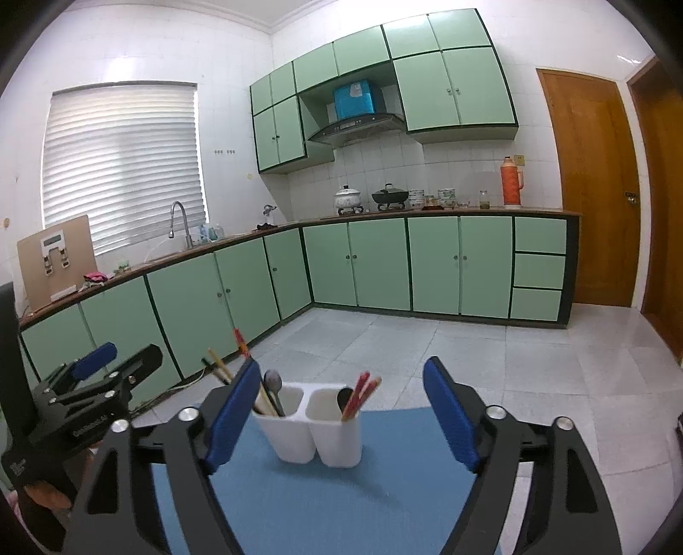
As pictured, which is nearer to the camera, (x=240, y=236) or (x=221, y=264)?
(x=221, y=264)

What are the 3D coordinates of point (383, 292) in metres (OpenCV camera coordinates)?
(0.321, 0.008, 2.014)

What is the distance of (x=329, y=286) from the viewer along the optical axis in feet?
7.489

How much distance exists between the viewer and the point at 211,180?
1961mm

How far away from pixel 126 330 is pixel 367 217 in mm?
1747

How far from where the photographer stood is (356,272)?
208.4 cm

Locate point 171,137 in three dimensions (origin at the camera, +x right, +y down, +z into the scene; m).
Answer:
(-1.406, -1.264, 1.539)

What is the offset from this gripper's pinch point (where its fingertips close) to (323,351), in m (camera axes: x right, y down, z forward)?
(-0.119, 0.357, 1.536)

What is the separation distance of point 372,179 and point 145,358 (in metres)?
2.430

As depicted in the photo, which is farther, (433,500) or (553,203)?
(553,203)

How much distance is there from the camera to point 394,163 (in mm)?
2116

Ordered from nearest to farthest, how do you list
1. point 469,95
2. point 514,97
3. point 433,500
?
point 433,500 → point 469,95 → point 514,97

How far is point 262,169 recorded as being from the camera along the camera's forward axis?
2.349m

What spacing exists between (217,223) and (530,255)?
2424mm

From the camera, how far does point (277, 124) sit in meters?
2.060

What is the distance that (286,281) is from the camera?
2.123 metres

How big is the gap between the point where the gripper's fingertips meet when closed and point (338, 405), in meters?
0.269

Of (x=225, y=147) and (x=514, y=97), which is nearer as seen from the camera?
(x=514, y=97)

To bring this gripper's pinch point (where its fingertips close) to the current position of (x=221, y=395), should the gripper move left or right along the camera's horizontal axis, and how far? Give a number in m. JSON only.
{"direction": "left", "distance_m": 0.050}

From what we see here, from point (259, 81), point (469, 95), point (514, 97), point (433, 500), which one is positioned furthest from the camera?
point (259, 81)

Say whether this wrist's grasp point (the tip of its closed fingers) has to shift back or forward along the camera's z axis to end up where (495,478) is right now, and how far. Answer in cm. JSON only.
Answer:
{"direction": "back", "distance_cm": 7.7}

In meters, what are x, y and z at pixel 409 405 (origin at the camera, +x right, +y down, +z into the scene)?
(0.307, 0.525, 1.093)

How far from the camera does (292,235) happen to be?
84.94 inches

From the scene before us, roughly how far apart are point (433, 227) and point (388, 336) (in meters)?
0.794

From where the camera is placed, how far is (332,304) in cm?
236.0

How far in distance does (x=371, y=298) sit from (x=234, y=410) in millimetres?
2023

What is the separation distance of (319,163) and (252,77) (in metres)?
1.376
